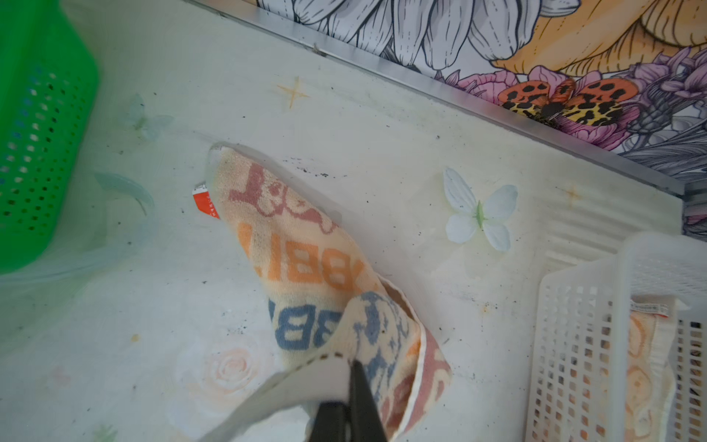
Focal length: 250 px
is the towel near (295,256) on the gripper's right side
Write 1 for yes and 0 for no.
0
Looking at this frame, how far are the fingertips from the green basket near (52,94)? In metres, please. Reply in plain English.
About 0.272 m.
Lateral offset direction of the white basket near (570,360) relative to the TCP: left or right? Reply in plain English.
Confirmed: right.
The white basket near (570,360) is how far from the camera? In metres, please. Reply in plain English.
Depth: 0.236 m.
